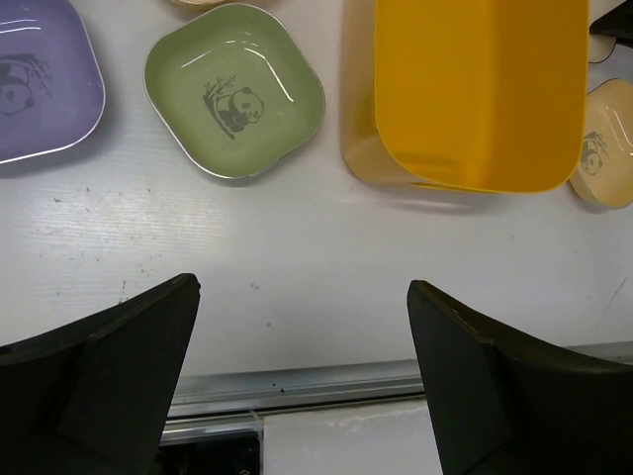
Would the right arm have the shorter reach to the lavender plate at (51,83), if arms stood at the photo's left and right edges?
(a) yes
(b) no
(b) no

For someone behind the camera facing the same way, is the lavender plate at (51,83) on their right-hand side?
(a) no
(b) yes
(a) no

